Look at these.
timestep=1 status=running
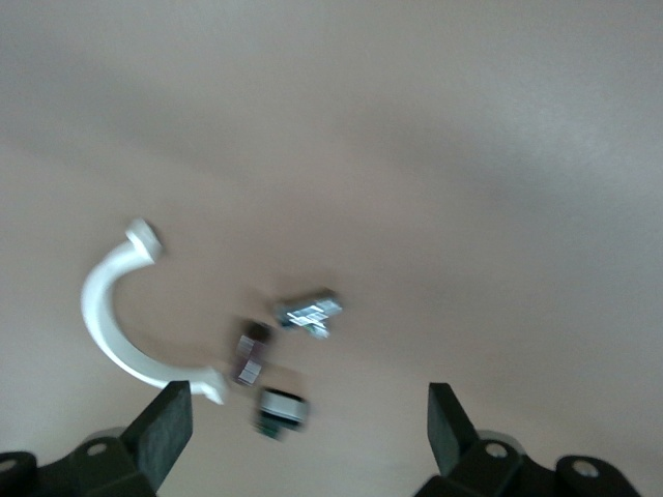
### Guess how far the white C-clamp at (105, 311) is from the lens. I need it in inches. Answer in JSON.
{"estimate_in": 15.2}

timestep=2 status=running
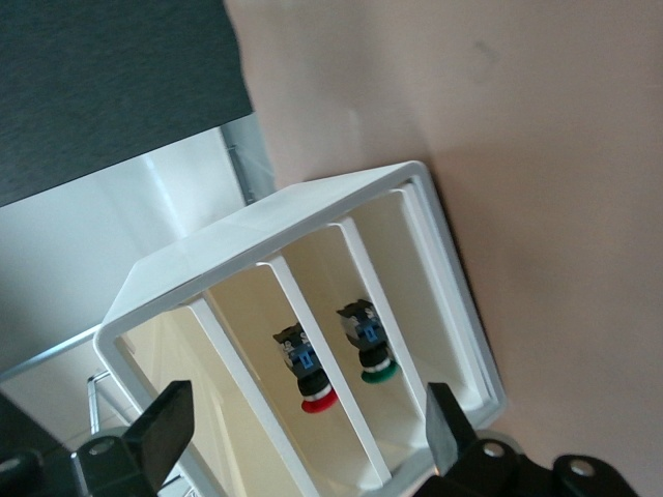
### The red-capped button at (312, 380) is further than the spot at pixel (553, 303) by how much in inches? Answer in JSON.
{"estimate_in": 2.4}

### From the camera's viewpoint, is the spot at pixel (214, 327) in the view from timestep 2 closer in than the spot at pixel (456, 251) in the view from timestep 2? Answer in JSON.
{"estimate": true}

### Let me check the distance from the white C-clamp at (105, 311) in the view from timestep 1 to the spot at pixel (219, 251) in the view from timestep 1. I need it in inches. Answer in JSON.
{"estimate_in": 5.3}

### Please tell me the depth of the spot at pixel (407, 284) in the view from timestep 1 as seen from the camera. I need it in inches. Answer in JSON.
{"estimate_in": 14.8}

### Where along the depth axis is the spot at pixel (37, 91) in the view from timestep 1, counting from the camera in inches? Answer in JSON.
{"estimate_in": 11.8}

